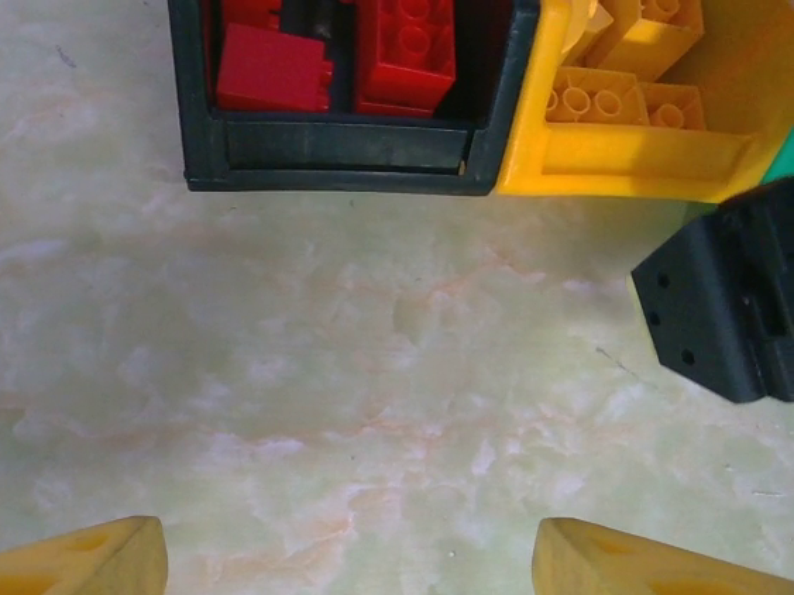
the black bin at (329, 148) forward separation from the jaw tips along the tool axis	6 inches
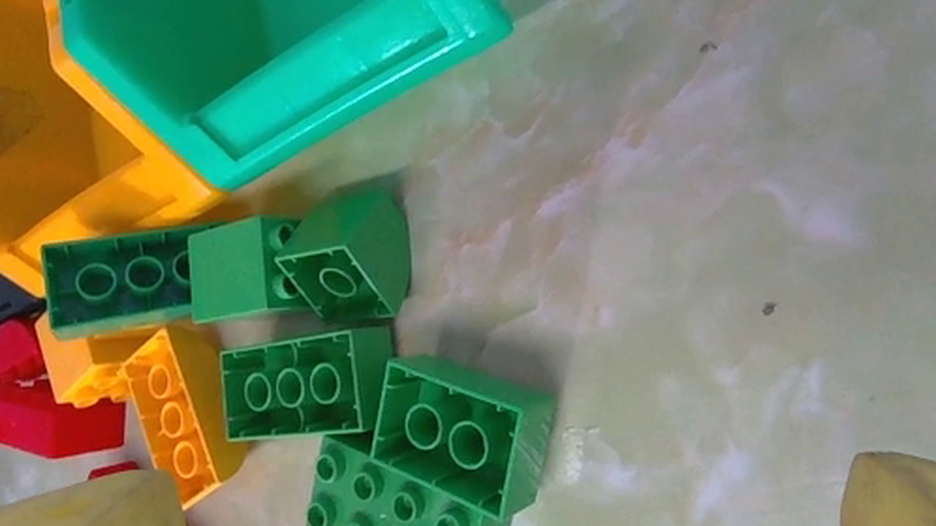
the green bin at (359, 70) forward separation from the jaw tips along the tool axis	6 inches
